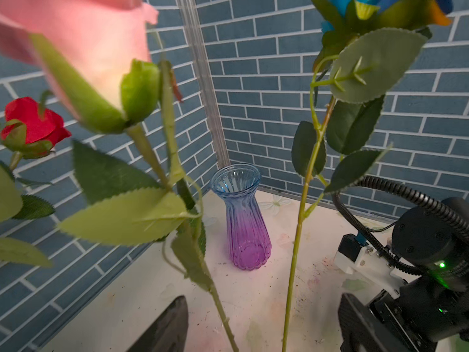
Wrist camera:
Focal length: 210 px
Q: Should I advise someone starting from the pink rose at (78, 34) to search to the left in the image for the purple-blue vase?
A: no
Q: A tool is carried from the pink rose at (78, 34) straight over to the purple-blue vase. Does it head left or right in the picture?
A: right
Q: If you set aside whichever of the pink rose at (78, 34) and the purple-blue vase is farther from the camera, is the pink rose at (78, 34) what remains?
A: yes
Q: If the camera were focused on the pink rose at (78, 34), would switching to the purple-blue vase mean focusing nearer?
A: no
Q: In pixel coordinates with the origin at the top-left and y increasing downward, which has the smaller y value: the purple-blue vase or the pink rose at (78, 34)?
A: the pink rose
